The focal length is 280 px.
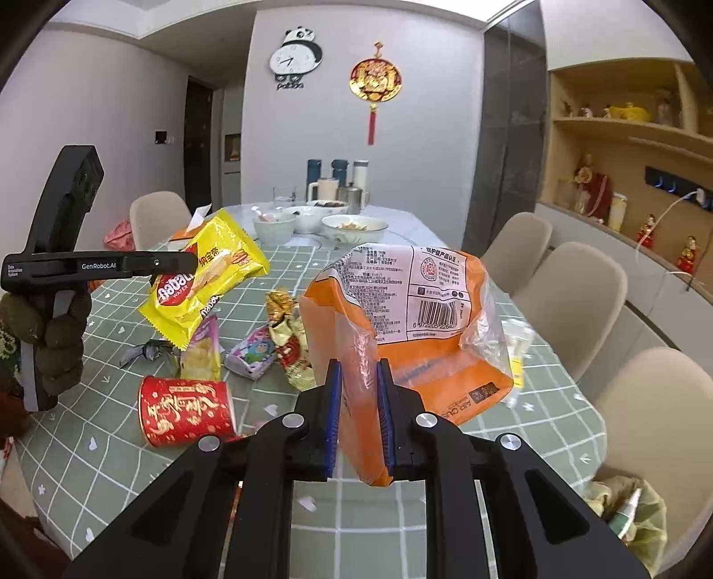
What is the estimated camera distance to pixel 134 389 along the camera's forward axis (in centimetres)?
23.6

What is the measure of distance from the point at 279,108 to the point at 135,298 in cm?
183.7

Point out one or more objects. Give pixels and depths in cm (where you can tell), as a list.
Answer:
- table (512, 428)
- pale green bag (633, 512)
- small purple packet (251, 354): 29.8 cm
- gold crinkled wrapper (285, 321): 30.3 cm
- crumpled silver scrap (147, 351): 27.6 cm
- red paper cup (187, 409): 18.2 cm

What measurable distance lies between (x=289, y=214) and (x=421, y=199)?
1.528m

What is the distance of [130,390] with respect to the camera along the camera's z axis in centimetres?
23.3

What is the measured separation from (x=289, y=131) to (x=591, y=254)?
1.956m

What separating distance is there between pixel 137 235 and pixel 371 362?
1376 mm

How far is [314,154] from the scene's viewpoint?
1793mm

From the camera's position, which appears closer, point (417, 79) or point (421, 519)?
point (421, 519)

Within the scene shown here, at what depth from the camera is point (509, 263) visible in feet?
3.791

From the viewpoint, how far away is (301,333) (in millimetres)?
295

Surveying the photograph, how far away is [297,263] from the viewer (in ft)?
1.897

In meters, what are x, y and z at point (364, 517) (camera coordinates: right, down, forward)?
(0.006, 0.171, 0.167)

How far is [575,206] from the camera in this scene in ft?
3.195

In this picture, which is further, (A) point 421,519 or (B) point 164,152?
(B) point 164,152

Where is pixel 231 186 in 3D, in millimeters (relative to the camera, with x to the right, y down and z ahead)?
(-1942, -1754, 3695)

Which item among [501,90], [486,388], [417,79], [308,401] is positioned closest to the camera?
[308,401]

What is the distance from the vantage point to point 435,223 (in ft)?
6.796
